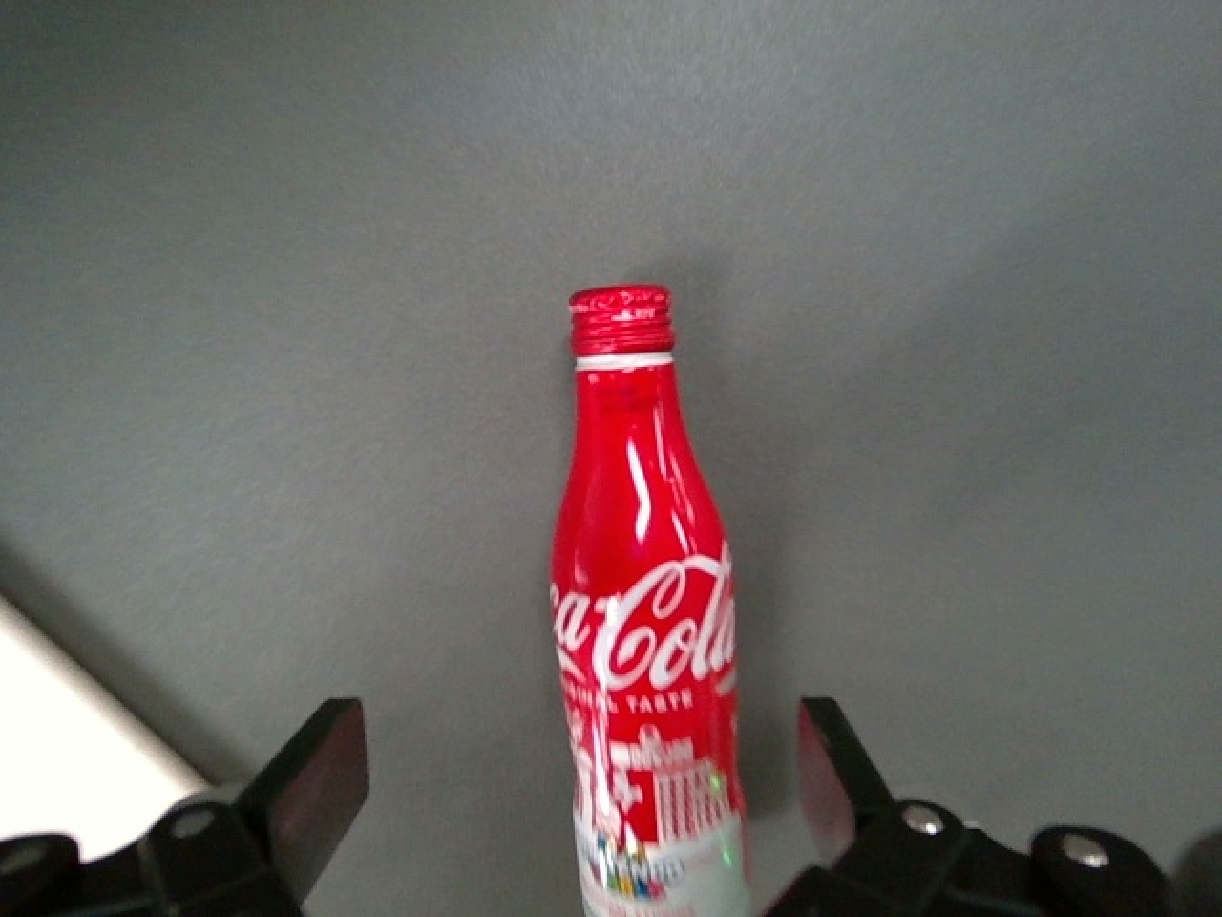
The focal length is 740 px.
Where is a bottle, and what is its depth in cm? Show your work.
Location: (642, 583)
Edges: (553, 608), (732, 598)
Size in pixels = √((732 − 553)² + (608 − 598)²) = 179 px
Real size ≈ 4.4 cm
Depth = focal length × real size ÷ size in pixels = 740 × 4.4 ÷ 179 = 18.2 cm
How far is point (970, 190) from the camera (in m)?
0.222
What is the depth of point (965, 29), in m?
0.216
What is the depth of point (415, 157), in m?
0.215
